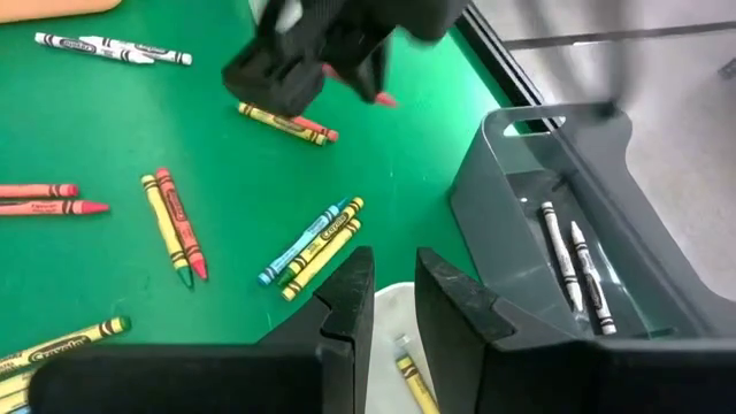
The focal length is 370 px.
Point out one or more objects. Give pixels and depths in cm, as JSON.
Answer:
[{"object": "yellow crayon", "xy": [415, 385], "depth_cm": 23.5}]

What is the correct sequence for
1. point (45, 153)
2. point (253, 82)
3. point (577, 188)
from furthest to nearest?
point (577, 188)
point (45, 153)
point (253, 82)

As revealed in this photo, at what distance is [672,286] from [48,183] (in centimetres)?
45.6

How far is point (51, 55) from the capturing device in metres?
0.312

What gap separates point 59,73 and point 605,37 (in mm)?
2511

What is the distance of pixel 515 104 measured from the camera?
0.391 meters

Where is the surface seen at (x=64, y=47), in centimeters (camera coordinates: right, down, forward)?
(-25.7, -13.3, 31.5)

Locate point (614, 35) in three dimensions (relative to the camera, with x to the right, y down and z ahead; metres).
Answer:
(1.408, -0.951, 2.088)

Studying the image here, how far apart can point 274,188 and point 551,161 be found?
0.247 m

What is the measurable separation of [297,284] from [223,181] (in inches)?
3.98

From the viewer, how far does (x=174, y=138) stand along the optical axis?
0.972 feet

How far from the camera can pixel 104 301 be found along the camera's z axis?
0.230m

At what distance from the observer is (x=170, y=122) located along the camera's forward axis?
30.3cm

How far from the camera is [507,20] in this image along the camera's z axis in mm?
1923

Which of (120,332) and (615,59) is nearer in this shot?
(120,332)

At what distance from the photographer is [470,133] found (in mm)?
362

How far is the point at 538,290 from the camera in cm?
21.9

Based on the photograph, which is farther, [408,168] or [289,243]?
[408,168]
